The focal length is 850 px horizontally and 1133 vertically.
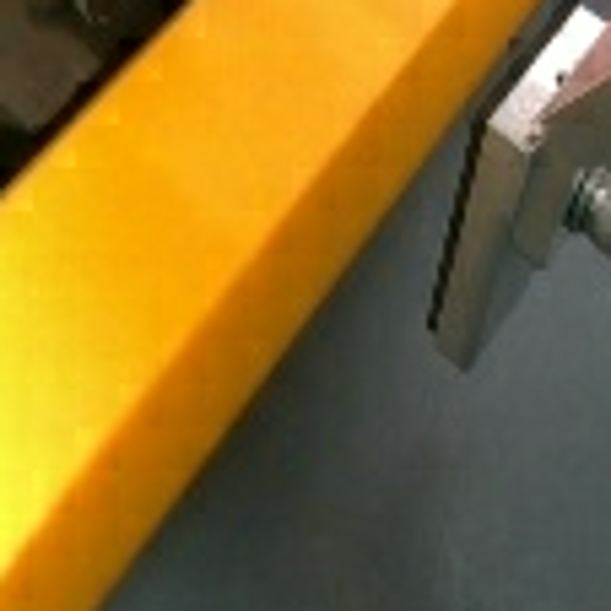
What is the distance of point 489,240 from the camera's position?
11.6 centimetres

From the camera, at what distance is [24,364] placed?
12.3 centimetres

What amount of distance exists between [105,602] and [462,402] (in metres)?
0.074

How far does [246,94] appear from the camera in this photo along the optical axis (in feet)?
0.487

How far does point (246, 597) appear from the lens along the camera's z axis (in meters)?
0.149

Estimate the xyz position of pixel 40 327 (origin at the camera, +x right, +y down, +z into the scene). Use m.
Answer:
(-0.041, 0.003, 0.126)

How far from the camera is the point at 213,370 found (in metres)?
0.141

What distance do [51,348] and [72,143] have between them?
1.21 inches

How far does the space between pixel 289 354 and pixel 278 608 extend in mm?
39

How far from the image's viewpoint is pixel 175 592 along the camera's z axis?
0.149 m

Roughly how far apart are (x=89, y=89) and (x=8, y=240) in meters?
0.065

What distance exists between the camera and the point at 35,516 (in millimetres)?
114

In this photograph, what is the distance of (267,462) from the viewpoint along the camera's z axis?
160 millimetres

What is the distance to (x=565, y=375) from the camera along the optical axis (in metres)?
0.172

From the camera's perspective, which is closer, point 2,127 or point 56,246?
point 56,246

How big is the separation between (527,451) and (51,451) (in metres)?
0.092

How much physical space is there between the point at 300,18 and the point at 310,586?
7.8cm

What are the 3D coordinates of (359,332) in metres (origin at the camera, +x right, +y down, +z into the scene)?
(0.011, 0.004, 0.173)

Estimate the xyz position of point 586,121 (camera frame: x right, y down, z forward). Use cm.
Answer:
(3.2, -1.6, 9.9)
